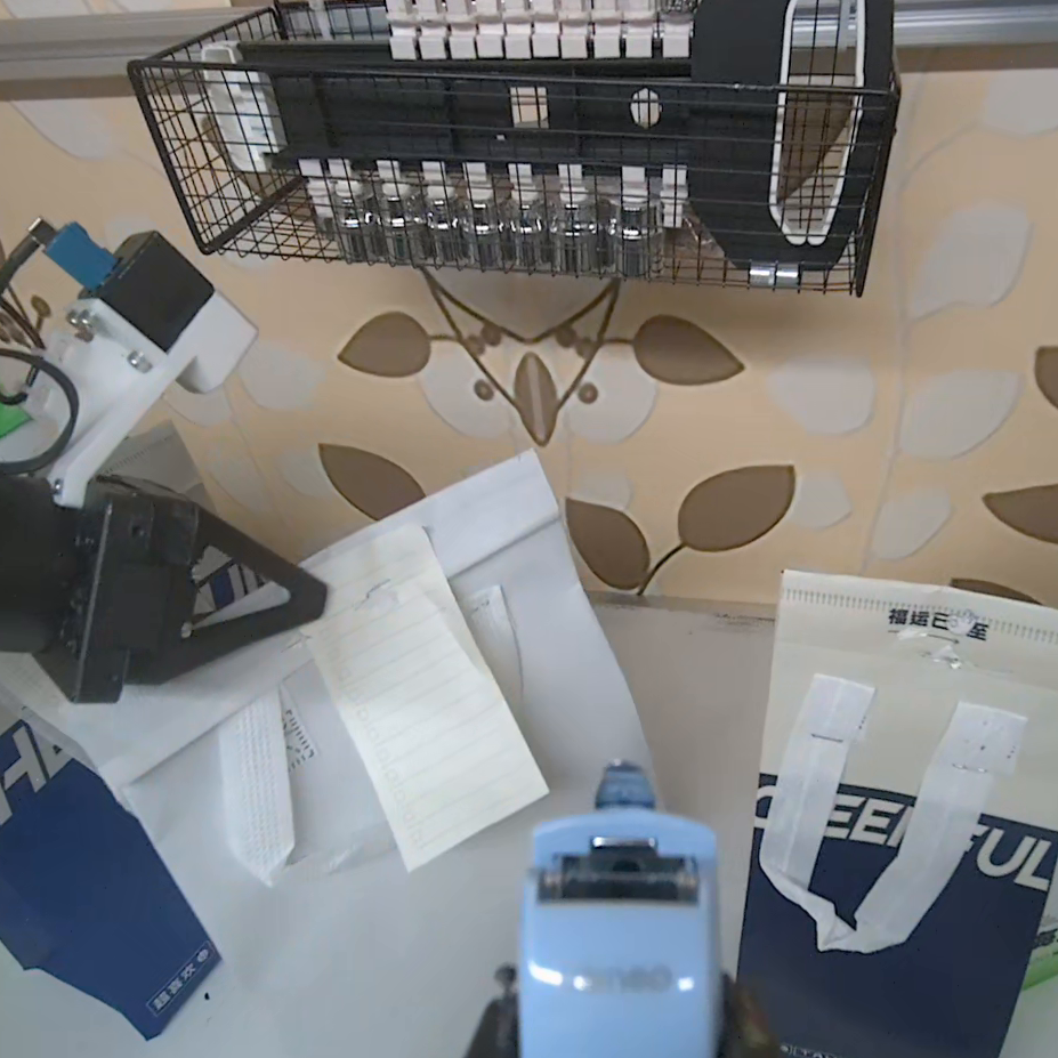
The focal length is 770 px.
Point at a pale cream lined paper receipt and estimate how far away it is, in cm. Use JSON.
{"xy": [446, 756], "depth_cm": 34.1}
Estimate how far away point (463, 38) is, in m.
0.353
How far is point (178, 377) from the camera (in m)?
0.293
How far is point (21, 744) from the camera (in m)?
0.361
